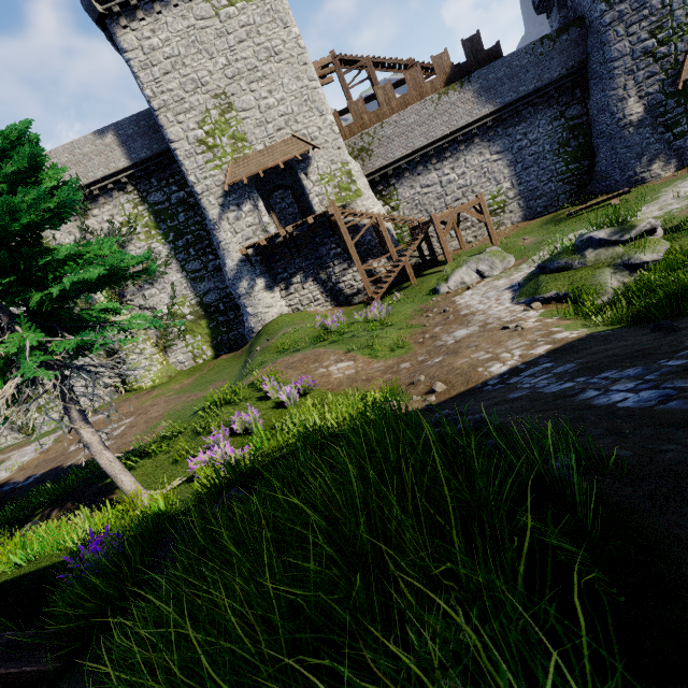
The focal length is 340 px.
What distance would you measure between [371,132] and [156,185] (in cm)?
1507

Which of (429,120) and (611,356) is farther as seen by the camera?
(429,120)

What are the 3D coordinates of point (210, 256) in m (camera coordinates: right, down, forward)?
(-9.63, -6.30, 24.75)

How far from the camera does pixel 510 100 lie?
72.8 ft

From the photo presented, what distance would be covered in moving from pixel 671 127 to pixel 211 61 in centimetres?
2686

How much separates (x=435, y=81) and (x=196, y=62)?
49.1ft

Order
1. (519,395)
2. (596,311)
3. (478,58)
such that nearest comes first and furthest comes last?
(519,395), (596,311), (478,58)

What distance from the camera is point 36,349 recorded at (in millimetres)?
6594

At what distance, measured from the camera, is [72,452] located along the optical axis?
1711cm

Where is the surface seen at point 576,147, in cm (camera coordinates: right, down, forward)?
(1558, -1314, 2303)

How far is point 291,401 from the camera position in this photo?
30.7ft

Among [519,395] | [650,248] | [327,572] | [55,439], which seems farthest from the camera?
[55,439]

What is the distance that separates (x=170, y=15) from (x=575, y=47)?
78.6 ft

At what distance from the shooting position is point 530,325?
881 cm

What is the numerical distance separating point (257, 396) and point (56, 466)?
40.0ft

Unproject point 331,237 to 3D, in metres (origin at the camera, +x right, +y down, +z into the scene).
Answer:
(-0.82, -7.12, 22.91)

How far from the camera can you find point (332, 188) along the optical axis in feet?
72.9

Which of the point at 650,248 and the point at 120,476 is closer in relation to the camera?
the point at 120,476

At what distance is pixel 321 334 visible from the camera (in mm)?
14773

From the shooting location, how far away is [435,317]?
13.7m

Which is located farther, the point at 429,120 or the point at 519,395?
the point at 429,120

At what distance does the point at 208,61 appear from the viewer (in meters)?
19.9

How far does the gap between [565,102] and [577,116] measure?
1201 mm
